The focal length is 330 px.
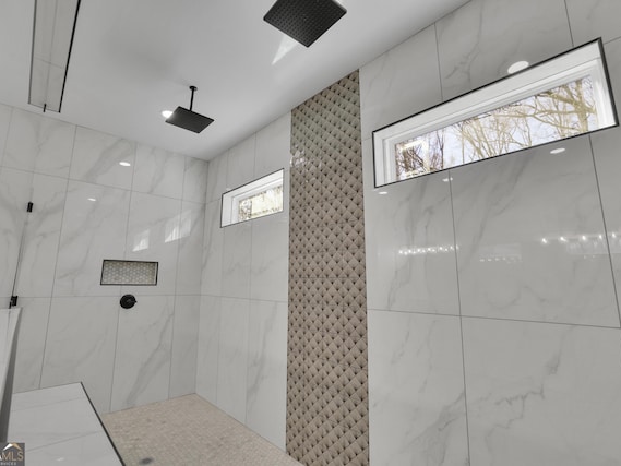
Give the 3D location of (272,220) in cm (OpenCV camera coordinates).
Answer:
(-35, -11, 298)

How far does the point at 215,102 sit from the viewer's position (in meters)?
2.79

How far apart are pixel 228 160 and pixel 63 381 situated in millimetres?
2639

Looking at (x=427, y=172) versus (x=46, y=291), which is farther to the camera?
(x=46, y=291)

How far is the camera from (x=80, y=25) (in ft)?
6.46

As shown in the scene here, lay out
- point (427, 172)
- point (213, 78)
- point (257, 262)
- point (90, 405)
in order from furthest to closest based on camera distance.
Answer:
1. point (257, 262)
2. point (213, 78)
3. point (427, 172)
4. point (90, 405)

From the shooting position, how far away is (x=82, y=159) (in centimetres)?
320

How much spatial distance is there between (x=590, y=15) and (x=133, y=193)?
3.79 m

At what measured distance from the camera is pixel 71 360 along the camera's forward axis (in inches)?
117

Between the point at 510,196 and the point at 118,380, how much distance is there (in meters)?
3.67

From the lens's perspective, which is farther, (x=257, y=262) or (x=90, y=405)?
(x=257, y=262)

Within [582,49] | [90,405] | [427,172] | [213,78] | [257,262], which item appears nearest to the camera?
[90,405]

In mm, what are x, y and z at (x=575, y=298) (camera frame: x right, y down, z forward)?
(1092, 270, 1369)

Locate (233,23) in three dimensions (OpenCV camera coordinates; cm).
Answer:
(-47, -126, 196)

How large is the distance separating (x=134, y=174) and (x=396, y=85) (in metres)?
2.87

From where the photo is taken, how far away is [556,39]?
1522mm

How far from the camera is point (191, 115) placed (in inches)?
98.1

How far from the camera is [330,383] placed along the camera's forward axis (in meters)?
2.25

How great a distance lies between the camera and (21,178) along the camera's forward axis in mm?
2839

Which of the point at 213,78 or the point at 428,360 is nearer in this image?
the point at 428,360

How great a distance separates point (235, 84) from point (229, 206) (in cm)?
150

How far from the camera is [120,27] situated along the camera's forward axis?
200 cm

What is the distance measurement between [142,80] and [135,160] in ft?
4.21
